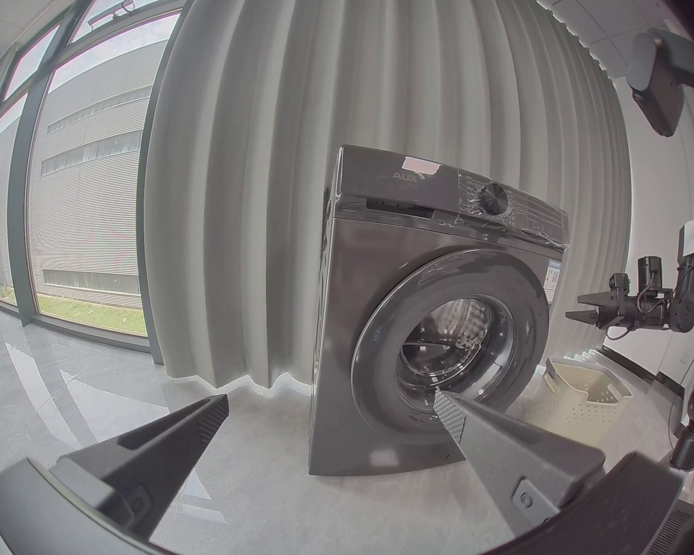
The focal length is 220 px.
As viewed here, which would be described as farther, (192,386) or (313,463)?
(192,386)

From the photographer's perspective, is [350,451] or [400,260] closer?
[400,260]

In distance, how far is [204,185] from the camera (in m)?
0.60

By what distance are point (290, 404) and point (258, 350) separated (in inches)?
10.17

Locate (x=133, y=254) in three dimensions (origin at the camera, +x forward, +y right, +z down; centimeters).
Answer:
(80.9, -106.7, -12.8)

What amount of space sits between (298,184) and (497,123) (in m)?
0.94

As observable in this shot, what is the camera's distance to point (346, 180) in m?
0.33

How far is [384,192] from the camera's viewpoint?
0.34 m

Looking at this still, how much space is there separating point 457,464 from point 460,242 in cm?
75.3

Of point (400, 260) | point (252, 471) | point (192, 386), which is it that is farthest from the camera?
point (192, 386)

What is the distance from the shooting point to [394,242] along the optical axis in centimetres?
37.0

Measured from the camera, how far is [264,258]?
0.70 meters

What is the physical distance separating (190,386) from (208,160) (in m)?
0.91

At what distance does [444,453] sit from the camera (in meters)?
0.54

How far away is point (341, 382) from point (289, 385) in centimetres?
59.6

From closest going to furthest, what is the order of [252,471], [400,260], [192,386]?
[400,260]
[252,471]
[192,386]

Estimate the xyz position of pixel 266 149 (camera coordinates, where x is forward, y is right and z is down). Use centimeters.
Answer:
(62.5, -25.3, -41.9)

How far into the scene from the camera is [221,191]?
2.100 feet

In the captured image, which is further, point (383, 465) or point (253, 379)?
point (253, 379)

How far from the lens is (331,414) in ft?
1.45

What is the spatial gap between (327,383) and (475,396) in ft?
1.32

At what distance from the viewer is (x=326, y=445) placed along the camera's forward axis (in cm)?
46.6

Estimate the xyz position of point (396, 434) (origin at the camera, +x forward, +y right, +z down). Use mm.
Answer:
(447, 123, 367)
